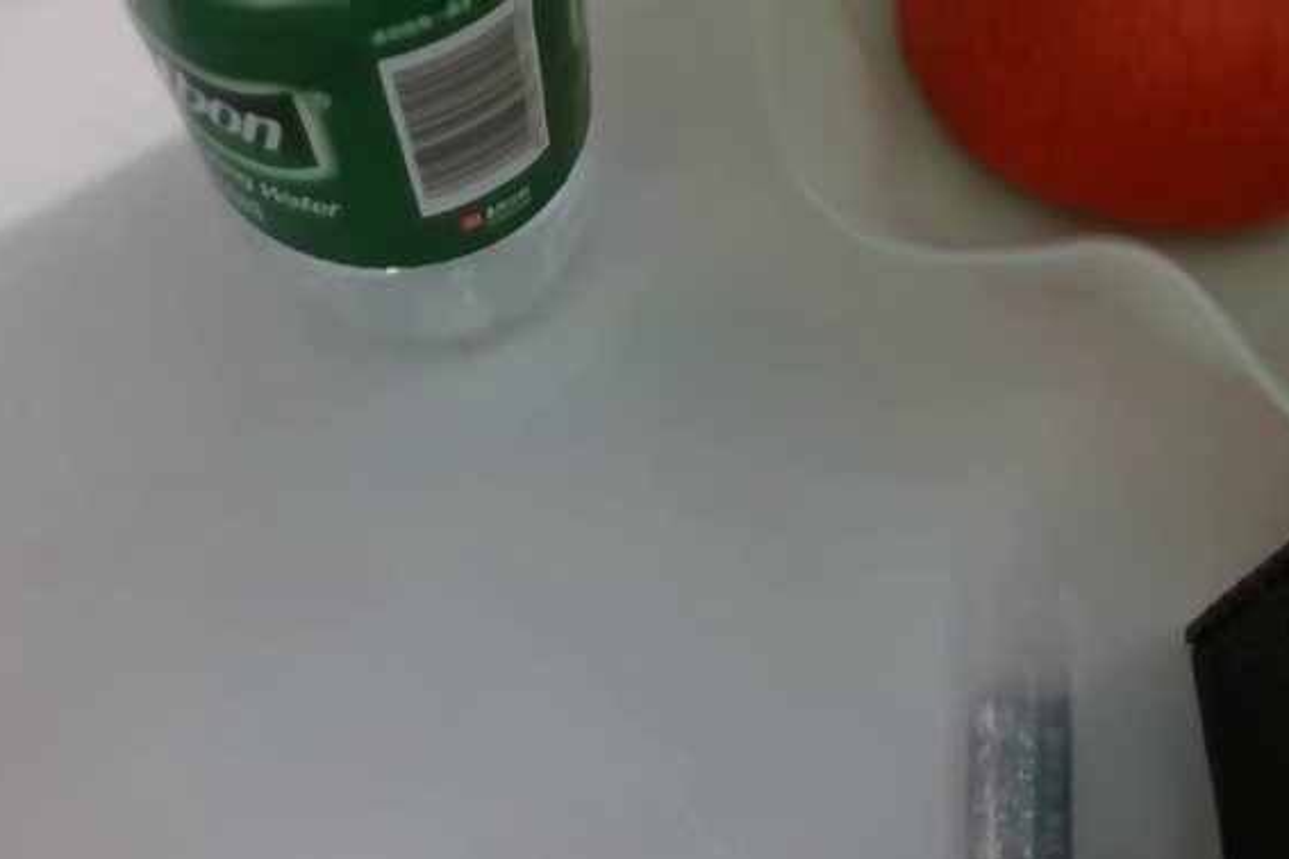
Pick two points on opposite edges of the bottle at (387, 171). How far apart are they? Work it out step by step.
Actual span: about 5.5 cm
Edge pixels: (208, 171), (592, 171)
Span in the image = 592 - 208 = 384 px
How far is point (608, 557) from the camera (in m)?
0.212
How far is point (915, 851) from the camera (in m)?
0.197
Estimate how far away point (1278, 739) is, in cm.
17.9
